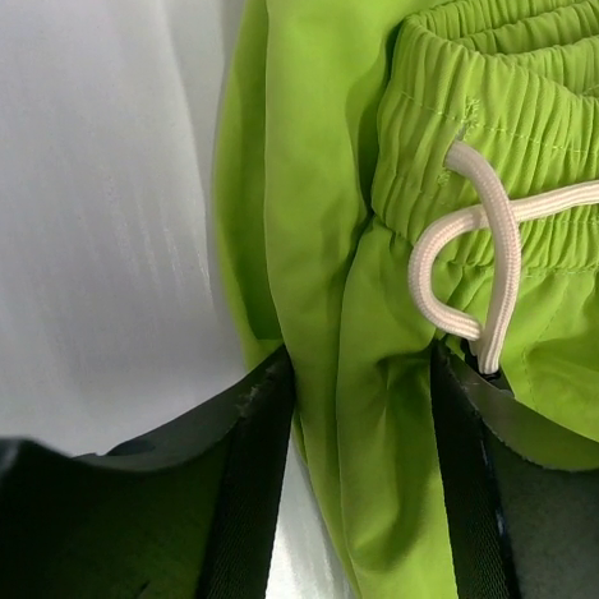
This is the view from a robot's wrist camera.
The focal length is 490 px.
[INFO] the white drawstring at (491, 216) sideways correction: right: 1.2 inches
